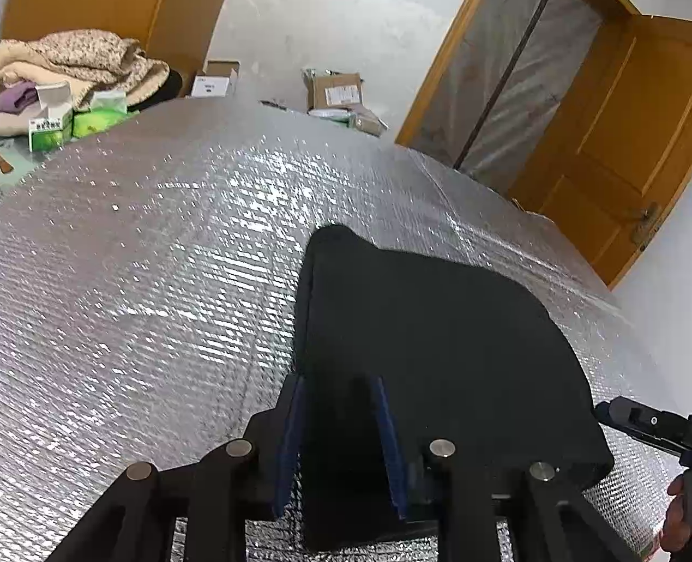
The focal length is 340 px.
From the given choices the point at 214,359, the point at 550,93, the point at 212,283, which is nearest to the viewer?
the point at 214,359

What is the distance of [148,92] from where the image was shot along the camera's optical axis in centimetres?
60.2

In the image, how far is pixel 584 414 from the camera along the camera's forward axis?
0.617 ft

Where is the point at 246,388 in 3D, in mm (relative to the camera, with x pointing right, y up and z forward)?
(-49, -53, 154)

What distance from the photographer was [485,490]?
0.059 meters

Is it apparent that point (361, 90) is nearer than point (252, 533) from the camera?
No

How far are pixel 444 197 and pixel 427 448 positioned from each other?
0.462 meters

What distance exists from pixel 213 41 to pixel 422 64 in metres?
0.932

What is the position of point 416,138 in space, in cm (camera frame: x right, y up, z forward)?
(38.5, 78.1, 169.1)

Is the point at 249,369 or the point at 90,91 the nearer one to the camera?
the point at 249,369

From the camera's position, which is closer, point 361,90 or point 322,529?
point 322,529

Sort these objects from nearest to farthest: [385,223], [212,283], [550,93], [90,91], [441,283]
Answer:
[212,283], [441,283], [385,223], [90,91], [550,93]

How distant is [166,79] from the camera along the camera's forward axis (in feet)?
2.074

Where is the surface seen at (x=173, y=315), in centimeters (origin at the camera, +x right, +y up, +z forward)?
(-9.6, -1.9, 16.8)

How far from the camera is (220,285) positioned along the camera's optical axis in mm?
198

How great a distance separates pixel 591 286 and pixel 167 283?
0.674 meters

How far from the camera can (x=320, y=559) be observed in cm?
10.1

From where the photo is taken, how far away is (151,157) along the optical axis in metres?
0.286

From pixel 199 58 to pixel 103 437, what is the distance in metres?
1.534

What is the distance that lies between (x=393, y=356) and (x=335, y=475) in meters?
0.074

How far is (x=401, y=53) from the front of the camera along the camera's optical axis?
1.194 meters

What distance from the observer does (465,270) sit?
0.294m

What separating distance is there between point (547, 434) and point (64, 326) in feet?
0.951
